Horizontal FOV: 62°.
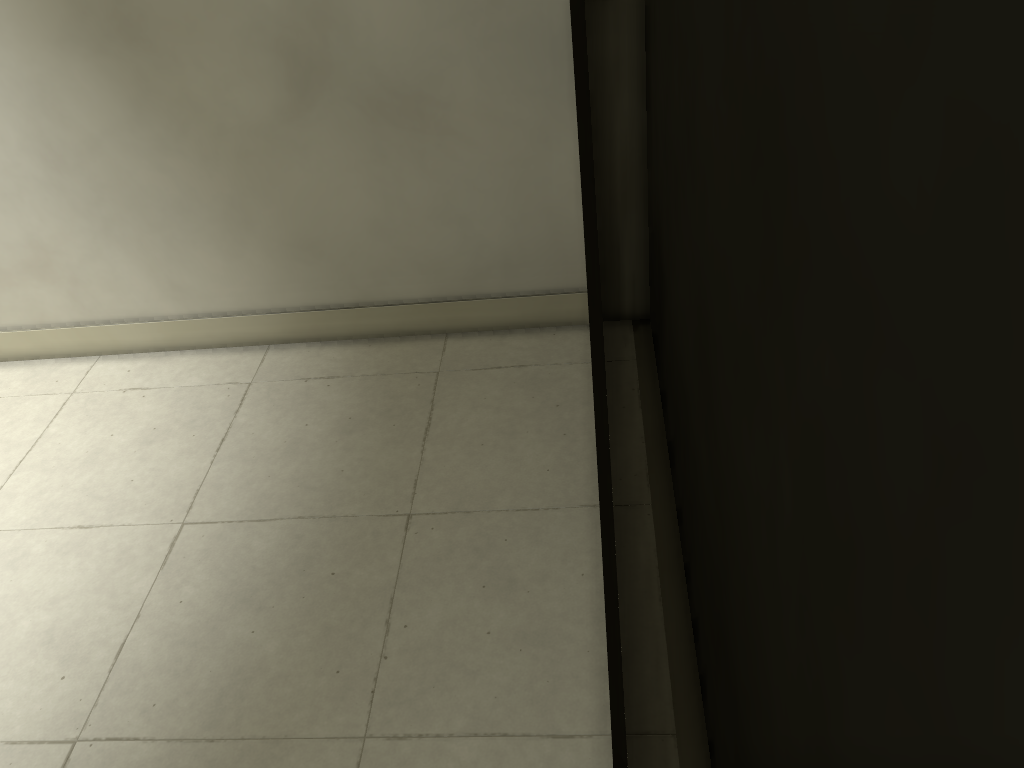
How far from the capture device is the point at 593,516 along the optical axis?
1376 mm

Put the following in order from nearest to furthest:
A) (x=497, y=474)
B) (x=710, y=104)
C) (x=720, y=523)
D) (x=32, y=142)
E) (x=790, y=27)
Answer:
(x=790, y=27) < (x=710, y=104) < (x=720, y=523) < (x=497, y=474) < (x=32, y=142)

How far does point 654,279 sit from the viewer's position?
5.210 ft

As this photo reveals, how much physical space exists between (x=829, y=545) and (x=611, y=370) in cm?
128.4

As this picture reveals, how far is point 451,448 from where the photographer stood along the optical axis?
1.548 meters

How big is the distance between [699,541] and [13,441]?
141.0 centimetres

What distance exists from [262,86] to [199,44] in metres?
0.123

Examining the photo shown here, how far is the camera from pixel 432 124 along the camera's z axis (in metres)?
1.579

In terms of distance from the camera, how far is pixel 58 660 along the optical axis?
1265mm

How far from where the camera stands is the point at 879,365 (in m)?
0.313

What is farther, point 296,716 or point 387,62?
point 387,62

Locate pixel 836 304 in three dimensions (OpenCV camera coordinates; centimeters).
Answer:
(13.9, -3.4, 36.6)

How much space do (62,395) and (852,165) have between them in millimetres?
1856

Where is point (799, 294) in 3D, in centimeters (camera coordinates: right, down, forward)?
(14.6, -4.5, 43.3)

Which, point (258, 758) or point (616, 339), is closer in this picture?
point (258, 758)

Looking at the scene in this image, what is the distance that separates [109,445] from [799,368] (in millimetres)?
1548

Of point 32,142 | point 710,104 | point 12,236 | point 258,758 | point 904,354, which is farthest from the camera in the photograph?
point 12,236

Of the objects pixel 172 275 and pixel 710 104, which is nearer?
pixel 710 104

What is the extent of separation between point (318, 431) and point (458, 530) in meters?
0.403

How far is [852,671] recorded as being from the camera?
14.71 inches

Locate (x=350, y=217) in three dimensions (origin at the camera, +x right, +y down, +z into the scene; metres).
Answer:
(-0.322, -0.332, 1.704)

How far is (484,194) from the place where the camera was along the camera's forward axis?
5.441ft

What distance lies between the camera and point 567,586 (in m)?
1.269
